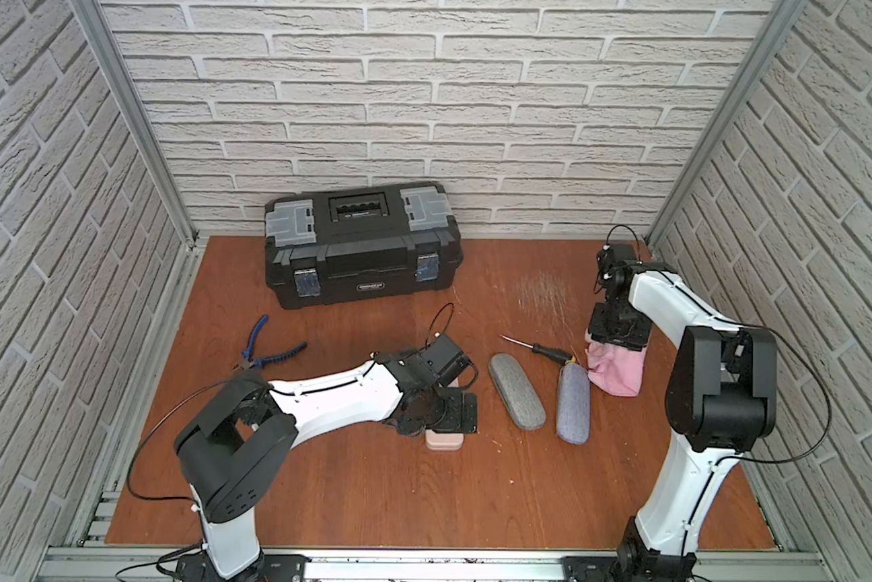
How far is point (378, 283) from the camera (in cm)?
105.4
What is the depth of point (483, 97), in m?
0.99
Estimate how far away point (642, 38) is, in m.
0.89
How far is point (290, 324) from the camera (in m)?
1.06
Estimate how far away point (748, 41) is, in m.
0.89
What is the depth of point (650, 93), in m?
0.98
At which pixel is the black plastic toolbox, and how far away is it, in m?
(358, 244), 0.974 m
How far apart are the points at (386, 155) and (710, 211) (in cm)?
71.5
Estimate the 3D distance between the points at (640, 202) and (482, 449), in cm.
72.8
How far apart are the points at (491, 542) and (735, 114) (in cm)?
93.2
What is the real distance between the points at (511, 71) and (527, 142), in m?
0.17
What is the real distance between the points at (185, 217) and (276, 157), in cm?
29.7
